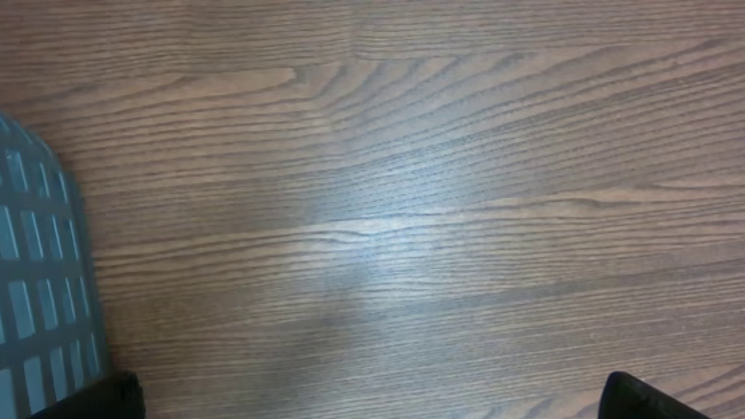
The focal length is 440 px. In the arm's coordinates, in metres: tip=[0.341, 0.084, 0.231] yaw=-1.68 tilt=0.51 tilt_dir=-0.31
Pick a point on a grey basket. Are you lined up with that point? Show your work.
Grey basket: pixel (8, 268)
Going straight down, the gripper lands at: (327, 300)
Gap right in the picture ≈ -0.152 m
Gap up in the picture ≈ 0.025 m
Picture right, in the arm's axes = (cos(yaw), sin(yaw)) = (cos(-1.68), sin(-1.68)) = (-0.109, -0.994)
Picture up, in the arm's axes = (-sin(yaw), cos(yaw)) = (0.994, -0.109)
Move = gap right × picture right + gap up × picture up = -0.152 × (-0.109, -0.994) + 0.025 × (0.994, -0.109) = (0.041, 0.148) m
Target = tip + move = (0.341, 0.084) + (0.041, 0.148) = (0.382, 0.232) m
Distance to move = √(0.041² + 0.148²) = 0.154 m
Lined up (within 0.02 m)? 0.154 ≥ 0.02, so no
